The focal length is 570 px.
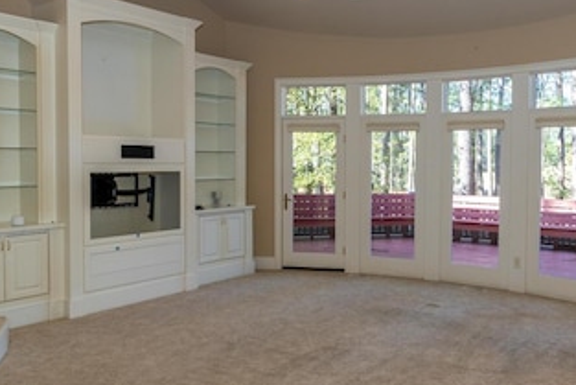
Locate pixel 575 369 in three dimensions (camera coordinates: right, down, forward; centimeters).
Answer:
(194, 120, 361)

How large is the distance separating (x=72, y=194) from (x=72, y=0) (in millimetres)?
1676

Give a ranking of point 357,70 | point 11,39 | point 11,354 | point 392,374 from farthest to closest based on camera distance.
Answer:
point 357,70
point 11,39
point 11,354
point 392,374

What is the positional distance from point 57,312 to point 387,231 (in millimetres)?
3573

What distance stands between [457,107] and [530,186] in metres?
1.25

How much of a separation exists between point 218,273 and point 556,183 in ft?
12.8

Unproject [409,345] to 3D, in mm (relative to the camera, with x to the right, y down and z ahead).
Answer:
(938, 1162, 4264)

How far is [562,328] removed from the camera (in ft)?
14.8

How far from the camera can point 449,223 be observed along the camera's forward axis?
635cm

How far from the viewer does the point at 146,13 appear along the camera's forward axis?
5797 millimetres

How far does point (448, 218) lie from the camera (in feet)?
20.9

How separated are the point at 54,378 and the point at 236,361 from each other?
1.13 meters

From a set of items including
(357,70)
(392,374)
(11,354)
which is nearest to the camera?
(392,374)

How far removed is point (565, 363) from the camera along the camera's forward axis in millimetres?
3724

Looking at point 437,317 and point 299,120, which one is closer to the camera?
point 437,317

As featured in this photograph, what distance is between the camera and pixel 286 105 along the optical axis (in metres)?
7.37

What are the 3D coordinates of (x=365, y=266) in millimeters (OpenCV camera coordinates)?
(987, 912, 7024)

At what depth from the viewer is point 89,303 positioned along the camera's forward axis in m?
5.49

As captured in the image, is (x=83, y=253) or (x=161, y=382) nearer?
(x=161, y=382)

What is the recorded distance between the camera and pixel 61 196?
17.9 ft

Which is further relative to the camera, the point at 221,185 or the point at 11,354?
the point at 221,185

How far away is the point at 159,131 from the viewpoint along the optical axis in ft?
20.9

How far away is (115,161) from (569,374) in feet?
14.1
